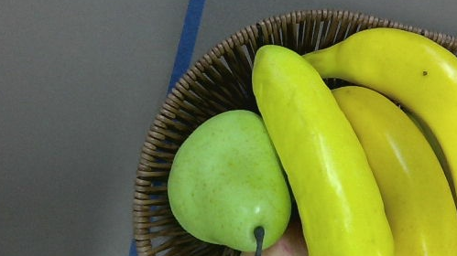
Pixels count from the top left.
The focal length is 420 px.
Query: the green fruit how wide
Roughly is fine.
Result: around 65mm
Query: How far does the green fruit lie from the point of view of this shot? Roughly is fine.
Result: around 201mm
